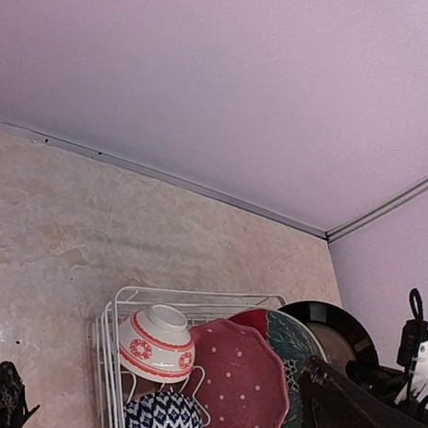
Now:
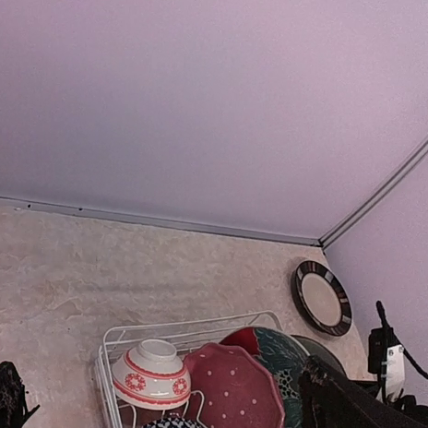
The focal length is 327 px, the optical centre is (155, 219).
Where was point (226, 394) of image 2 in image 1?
[228, 375]
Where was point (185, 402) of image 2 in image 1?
[186, 377]
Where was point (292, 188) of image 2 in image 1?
[316, 176]
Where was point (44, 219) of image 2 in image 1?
[61, 157]
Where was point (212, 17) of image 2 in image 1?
out of view
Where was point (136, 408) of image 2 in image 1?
[136, 377]
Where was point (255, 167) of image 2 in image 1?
[287, 146]
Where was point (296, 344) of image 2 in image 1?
[309, 336]
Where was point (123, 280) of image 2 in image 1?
[134, 236]
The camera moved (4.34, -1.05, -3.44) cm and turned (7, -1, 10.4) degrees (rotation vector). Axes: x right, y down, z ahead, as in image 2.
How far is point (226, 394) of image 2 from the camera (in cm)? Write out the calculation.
In image 1: (228, 375)
Lens distortion: too large to triangulate
Estimated depth: about 38.0 cm
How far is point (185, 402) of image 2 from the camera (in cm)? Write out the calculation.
In image 1: (186, 377)
Lens distortion: too large to triangulate
Estimated depth: about 37.2 cm
